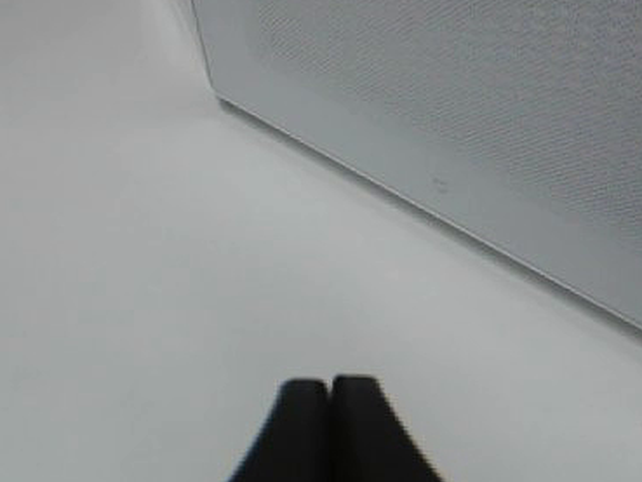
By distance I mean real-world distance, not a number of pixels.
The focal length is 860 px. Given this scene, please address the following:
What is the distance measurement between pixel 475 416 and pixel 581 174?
0.120 meters

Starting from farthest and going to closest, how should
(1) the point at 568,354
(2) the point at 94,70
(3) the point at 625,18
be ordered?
(2) the point at 94,70 → (1) the point at 568,354 → (3) the point at 625,18

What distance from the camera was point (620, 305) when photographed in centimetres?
39.7

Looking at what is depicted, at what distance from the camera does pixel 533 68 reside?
1.100 feet

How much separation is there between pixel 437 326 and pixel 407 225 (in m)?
0.067

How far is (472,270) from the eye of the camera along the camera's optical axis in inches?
17.52

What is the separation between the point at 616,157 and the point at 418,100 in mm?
101

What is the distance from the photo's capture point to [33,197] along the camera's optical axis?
50.8 centimetres

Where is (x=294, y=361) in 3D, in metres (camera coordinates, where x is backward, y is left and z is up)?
(-0.420, 0.013, -0.058)

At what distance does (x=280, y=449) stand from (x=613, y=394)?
0.333 meters

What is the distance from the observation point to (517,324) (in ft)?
1.385

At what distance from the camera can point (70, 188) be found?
1.672 ft

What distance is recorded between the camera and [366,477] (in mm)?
89

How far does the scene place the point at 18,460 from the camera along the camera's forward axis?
1.313ft

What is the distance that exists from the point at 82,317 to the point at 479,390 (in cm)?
20.5

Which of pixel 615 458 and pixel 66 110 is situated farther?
pixel 66 110

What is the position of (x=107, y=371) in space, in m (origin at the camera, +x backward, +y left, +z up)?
(-0.426, 0.105, -0.064)

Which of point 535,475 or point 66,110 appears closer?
point 535,475

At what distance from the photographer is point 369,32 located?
0.392 meters

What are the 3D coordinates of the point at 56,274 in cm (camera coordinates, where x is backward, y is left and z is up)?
(-46.9, 14.3, -1.8)

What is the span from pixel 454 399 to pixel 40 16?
1.382ft

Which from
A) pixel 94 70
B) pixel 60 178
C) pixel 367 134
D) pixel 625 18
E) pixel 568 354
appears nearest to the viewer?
pixel 625 18
